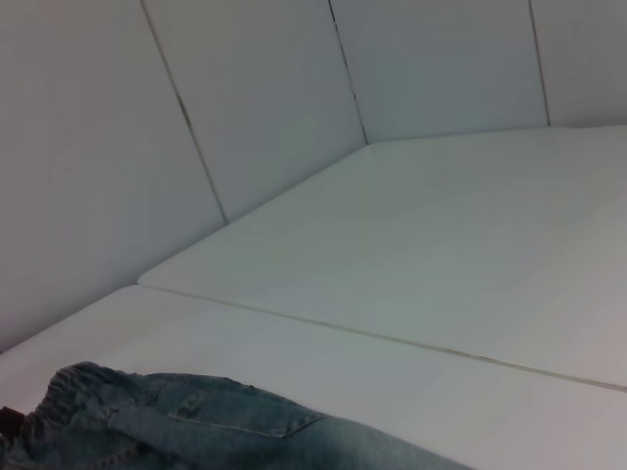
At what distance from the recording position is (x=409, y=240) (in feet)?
2.276

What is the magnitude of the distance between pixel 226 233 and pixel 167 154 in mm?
150

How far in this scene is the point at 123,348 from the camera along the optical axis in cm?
66.4

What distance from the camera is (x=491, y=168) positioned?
834 mm

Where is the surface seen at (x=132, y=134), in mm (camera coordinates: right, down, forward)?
(-264, -145, 843)

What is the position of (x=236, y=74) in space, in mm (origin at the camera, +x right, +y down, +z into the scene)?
(-132, -257, 943)

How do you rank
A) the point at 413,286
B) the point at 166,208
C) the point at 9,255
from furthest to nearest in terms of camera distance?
the point at 166,208
the point at 9,255
the point at 413,286

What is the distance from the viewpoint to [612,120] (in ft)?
2.774

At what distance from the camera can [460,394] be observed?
0.424 meters

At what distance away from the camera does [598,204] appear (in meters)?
0.636

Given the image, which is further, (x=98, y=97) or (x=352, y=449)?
(x=98, y=97)

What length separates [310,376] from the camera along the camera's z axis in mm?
500

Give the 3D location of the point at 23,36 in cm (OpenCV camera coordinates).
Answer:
(-36.5, -24.6, 73.6)

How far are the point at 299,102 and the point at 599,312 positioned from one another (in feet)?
2.259

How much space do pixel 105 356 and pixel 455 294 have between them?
38.4cm

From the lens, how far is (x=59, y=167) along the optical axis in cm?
78.2

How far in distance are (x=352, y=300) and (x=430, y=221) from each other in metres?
0.183

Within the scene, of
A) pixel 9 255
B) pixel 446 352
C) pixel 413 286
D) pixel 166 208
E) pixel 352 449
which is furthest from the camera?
pixel 166 208

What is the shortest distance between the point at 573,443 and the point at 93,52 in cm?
72.8

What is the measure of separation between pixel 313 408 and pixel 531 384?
0.526 ft

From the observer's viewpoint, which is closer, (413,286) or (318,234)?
(413,286)

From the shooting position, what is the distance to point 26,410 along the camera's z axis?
1.956 ft

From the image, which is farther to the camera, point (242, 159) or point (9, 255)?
point (242, 159)
